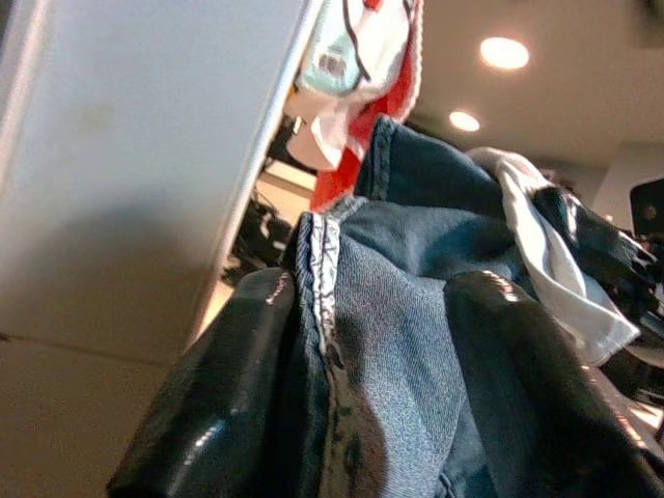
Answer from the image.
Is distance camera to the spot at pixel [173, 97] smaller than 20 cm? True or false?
False.
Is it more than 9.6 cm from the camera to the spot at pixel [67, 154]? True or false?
True.
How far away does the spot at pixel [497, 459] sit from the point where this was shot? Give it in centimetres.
Approximately 7.1 cm.
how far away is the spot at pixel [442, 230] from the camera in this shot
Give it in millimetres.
Approximately 181 mm.
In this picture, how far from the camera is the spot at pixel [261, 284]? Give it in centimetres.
Approximately 8.7 cm.
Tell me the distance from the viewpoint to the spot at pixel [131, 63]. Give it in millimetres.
Approximately 231 mm.
